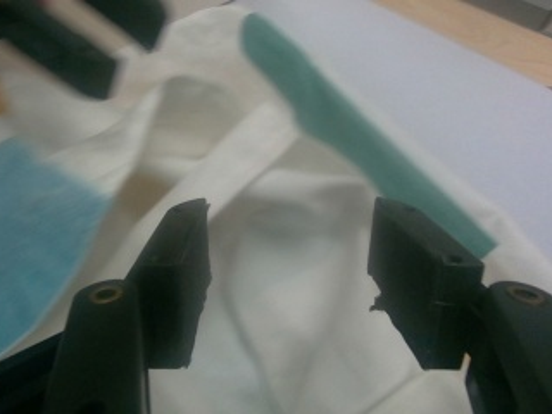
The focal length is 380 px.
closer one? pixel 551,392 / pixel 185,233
Pixel 551,392.
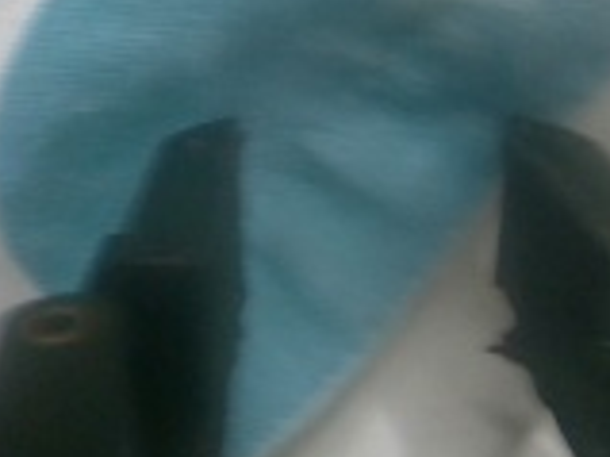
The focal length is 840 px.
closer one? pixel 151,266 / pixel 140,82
Pixel 151,266.
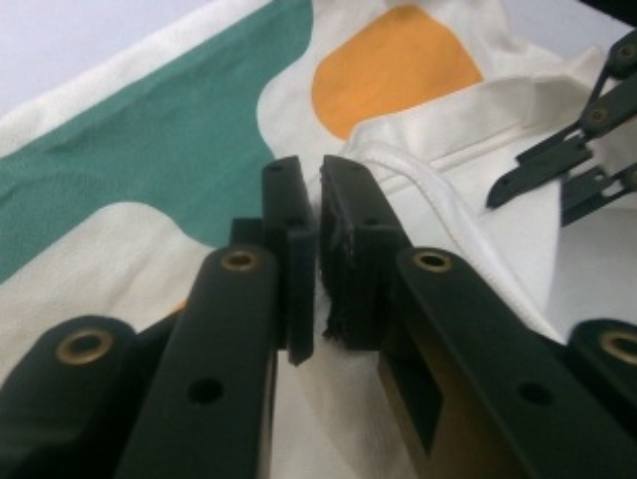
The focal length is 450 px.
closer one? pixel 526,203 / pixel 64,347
Pixel 64,347.
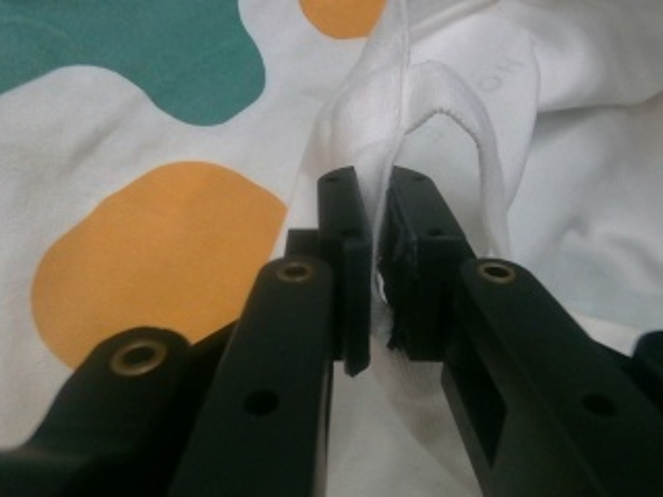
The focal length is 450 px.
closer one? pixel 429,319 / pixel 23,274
Pixel 429,319.
